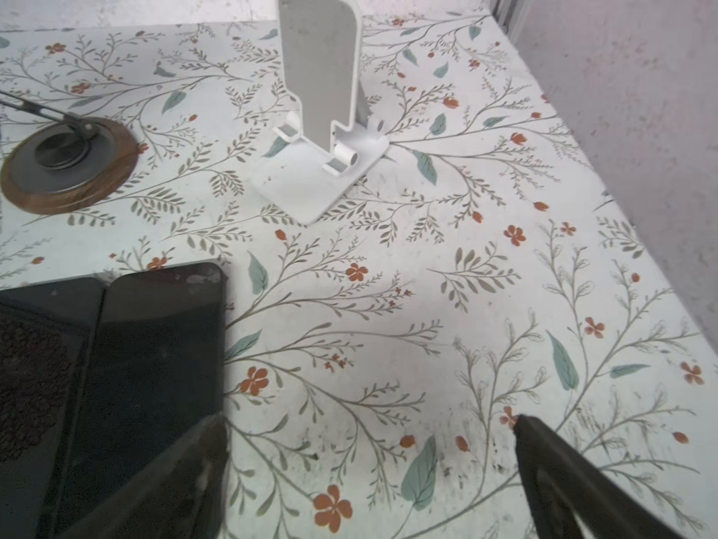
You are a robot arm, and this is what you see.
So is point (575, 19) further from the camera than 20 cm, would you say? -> yes
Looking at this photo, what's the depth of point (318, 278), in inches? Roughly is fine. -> 8 in
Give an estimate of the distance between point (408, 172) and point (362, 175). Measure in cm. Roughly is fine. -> 4 cm
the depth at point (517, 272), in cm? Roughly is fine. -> 22 cm
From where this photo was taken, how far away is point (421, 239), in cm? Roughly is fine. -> 23 cm
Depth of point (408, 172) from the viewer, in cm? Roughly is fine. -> 26 cm
